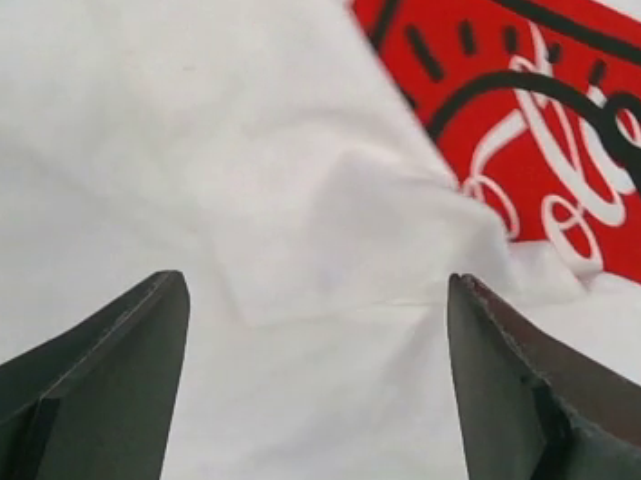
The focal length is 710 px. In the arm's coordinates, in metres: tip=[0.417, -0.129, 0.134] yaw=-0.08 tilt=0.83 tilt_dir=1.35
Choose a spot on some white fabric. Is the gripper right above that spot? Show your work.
White fabric: pixel (158, 95)
Spot straight below the gripper: (281, 230)
Error right in the image ~ -0.045 m
Error up in the image ~ 0.051 m
Image right, in the arm's axes = (cos(yaw), sin(yaw)) = (cos(-0.08), sin(-0.08)) = (0.997, -0.080)
Image up, in the arm's axes = (-sin(yaw), cos(yaw)) = (0.080, 0.997)
Move = error right * image right + error up * image up = -0.045 * (0.997, -0.080) + 0.051 * (0.080, 0.997) = (-0.041, 0.054) m
Goal = tip + move = (0.417, -0.129) + (-0.041, 0.054) = (0.376, -0.075) m
Distance to move = sqrt((-0.041)**2 + 0.054**2) = 0.068 m
Lined up (within 0.02 m)? 0.068 >= 0.02, so no
